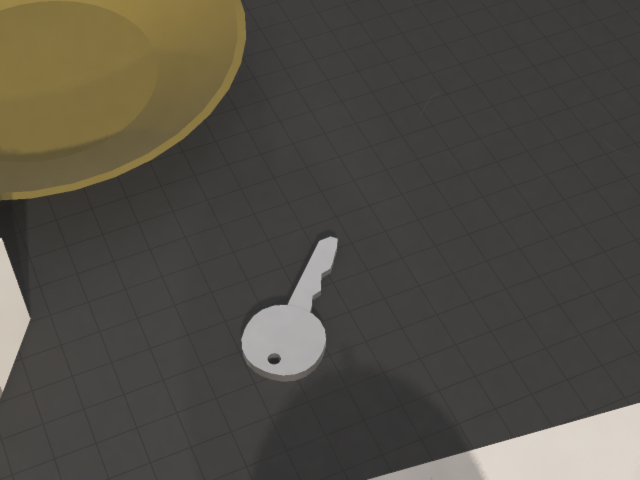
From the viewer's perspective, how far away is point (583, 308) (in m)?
0.352

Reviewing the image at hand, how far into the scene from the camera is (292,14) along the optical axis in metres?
0.440

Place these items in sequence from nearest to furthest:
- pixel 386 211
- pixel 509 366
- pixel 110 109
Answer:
pixel 509 366, pixel 386 211, pixel 110 109

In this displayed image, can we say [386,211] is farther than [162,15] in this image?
No

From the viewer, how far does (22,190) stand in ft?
1.162

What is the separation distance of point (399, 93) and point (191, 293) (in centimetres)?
11.4

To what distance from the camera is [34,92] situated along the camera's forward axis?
0.408 m

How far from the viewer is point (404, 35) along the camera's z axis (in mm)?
432

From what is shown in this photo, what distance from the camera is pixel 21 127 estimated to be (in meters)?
0.397

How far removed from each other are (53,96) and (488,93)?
0.517 ft

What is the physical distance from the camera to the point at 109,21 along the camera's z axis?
17.00 inches

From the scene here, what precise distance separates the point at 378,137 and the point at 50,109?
0.385ft

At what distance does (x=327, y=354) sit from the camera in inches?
13.46

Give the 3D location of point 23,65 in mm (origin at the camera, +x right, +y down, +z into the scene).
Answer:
(-109, -64, 416)

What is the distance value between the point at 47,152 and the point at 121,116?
0.096 ft

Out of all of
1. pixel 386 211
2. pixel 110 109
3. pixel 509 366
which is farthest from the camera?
pixel 110 109

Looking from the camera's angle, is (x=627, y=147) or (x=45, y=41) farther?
(x=45, y=41)

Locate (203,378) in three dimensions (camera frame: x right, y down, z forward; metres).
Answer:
(-0.035, 0.041, 0.337)

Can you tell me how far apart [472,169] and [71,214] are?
137mm

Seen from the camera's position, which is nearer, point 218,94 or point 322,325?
point 322,325

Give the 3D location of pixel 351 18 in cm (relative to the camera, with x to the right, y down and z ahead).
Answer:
(1.2, -8.6, 43.9)

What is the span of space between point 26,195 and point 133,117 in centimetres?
6.2

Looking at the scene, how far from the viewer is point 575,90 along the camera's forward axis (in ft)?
1.356
